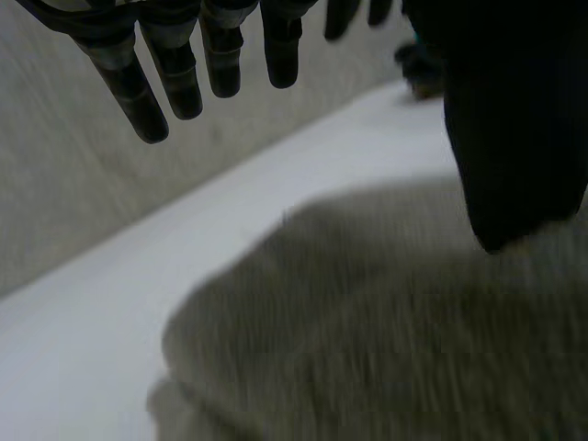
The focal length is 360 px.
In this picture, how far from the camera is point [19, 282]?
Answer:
54.7 cm from the camera.
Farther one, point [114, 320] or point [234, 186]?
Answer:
Point [234, 186] is further away.
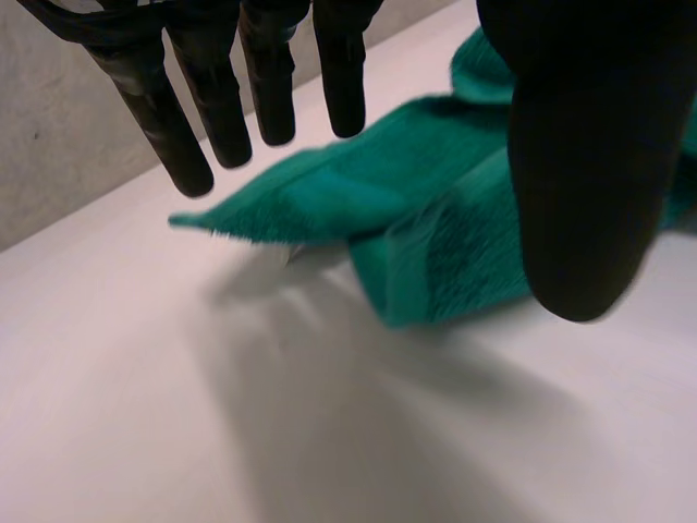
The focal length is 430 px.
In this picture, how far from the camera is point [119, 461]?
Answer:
17.8 cm from the camera.
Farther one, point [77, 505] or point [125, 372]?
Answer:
Point [125, 372] is further away.
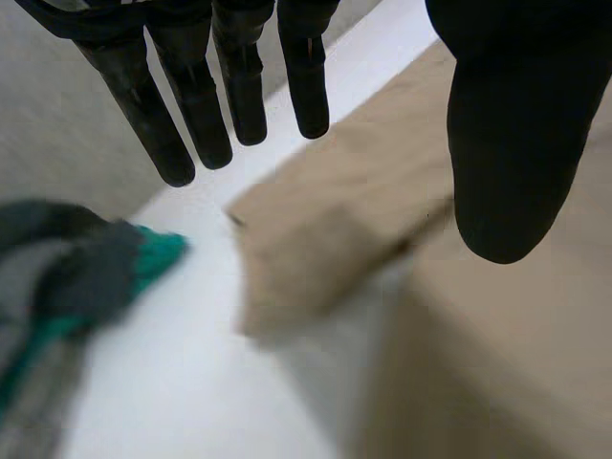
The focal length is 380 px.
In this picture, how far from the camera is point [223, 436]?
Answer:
24.3 cm from the camera.
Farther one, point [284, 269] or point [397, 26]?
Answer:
Point [397, 26] is further away.
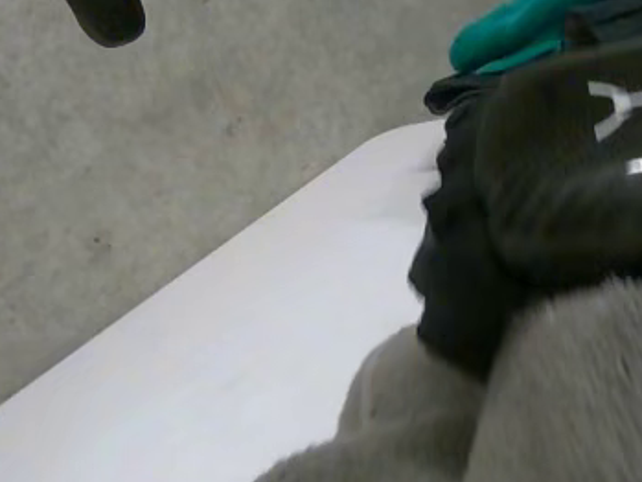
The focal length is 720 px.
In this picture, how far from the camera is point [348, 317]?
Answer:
51.3 cm from the camera.
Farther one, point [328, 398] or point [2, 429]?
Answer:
Point [2, 429] is further away.
